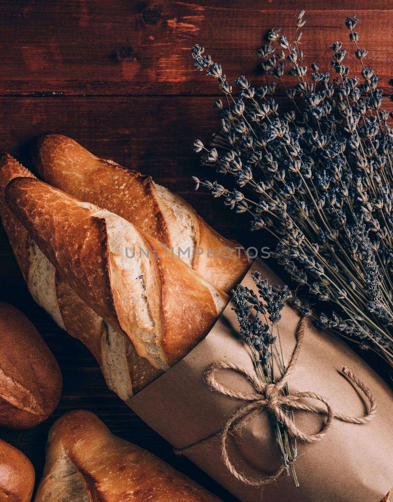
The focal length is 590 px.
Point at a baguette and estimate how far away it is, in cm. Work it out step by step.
Pixel: (119, 278)
Edge pixels: (9, 183), (201, 338)
Span in the image = √((201 − 9)² + (338 − 183)²) = 247 px
Actual span ≈ 18.5 cm
Depth = focal length × actual span / span in the image = 590 × 18.5 / 247 = 44.2 cm
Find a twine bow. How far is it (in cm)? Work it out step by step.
Pixel: (276, 406)
Edge pixels: (177, 451), (368, 388)
Span in the image = √((368 − 177)² + (451 − 388)²) = 201 px
Actual span ≈ 15.0 cm
Depth = focal length × actual span / span in the image = 590 × 15.0 / 201 = 44.0 cm
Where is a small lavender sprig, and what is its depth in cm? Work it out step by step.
Pixel: (267, 347)
Edge pixels: (253, 273), (297, 486)
Span in the image = √((297 − 253)² + (486 − 273)²) = 217 px
Actual span ≈ 16.0 cm
Depth = focal length × actual span / span in the image = 590 × 16.0 / 217 = 43.5 cm
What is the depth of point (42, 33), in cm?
54.0
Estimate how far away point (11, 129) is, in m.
0.543
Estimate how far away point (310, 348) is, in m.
0.474
